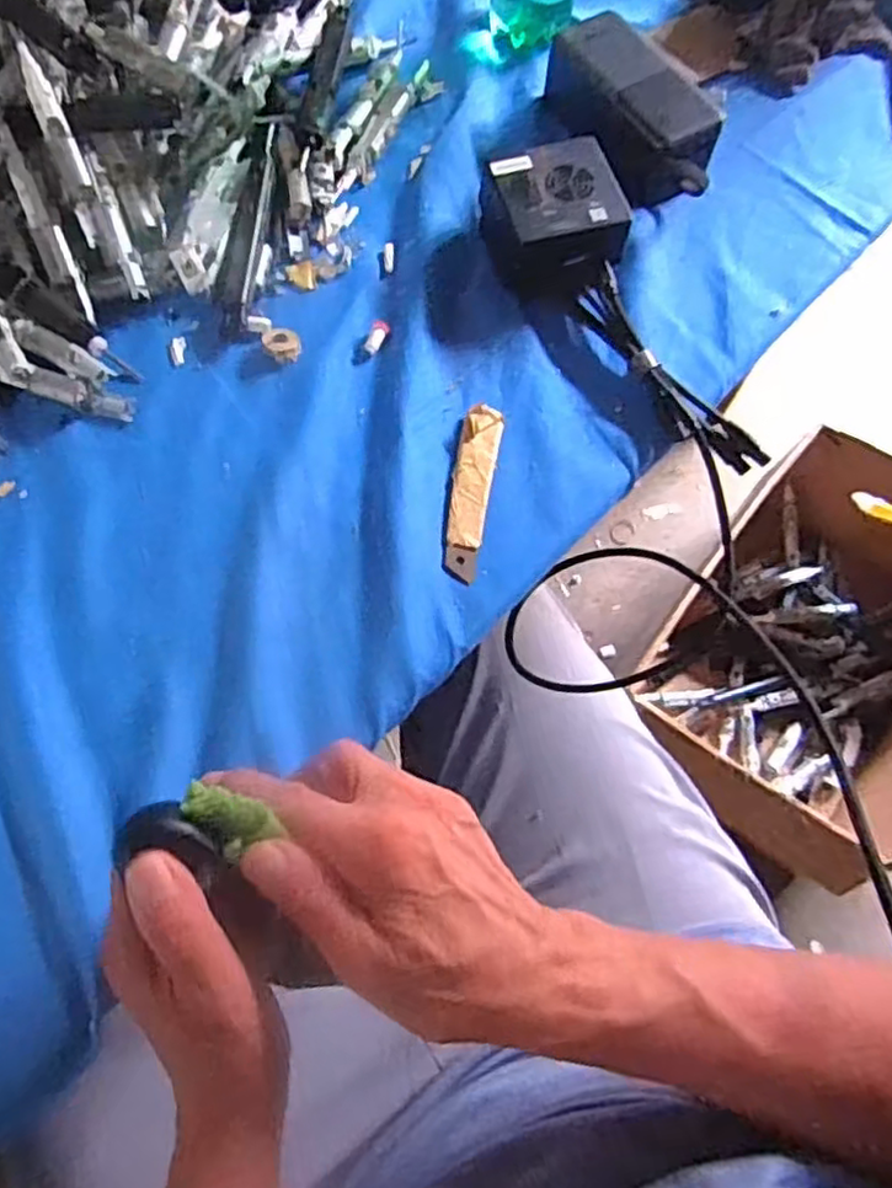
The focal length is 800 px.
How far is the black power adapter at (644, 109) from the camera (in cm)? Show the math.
Edges: (563, 29), (705, 189)
Real size: about 14.1 cm
Size in the image = sqrt((705 - 563)^2 + (189 - 29)^2) = 214 px
Distance = focal length * real size / size in the image = 800 * 14.1 / 214 = 52.7 cm
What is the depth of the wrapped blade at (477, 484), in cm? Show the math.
Edges: (486, 404), (453, 577)
Real size: about 9.9 cm
Size in the image = sqrt((486 - 453)^2 + (577 - 404)^2) = 176 px
Distance = focal length * real size / size in the image = 800 * 9.9 / 176 = 45.0 cm
